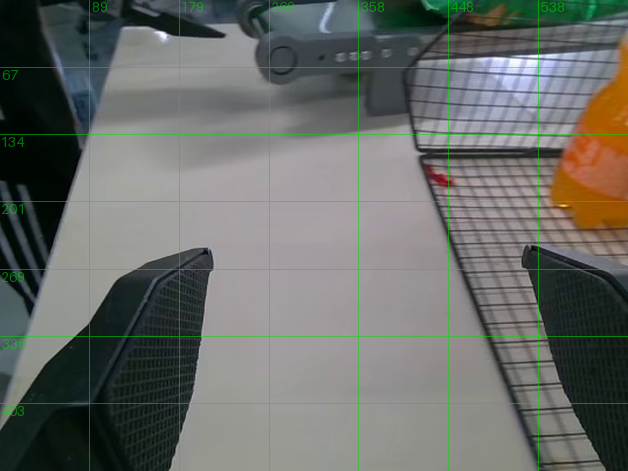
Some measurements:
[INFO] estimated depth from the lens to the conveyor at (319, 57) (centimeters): 36.3
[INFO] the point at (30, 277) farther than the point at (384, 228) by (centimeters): 49.8
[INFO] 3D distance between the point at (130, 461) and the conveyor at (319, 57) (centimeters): 34.7
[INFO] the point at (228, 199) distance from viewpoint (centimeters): 32.0
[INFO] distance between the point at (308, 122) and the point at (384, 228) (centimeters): 14.6
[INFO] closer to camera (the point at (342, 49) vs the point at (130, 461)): point at (130, 461)
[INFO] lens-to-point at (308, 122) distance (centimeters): 40.1
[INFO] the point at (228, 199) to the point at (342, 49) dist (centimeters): 15.3
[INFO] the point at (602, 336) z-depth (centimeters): 7.2
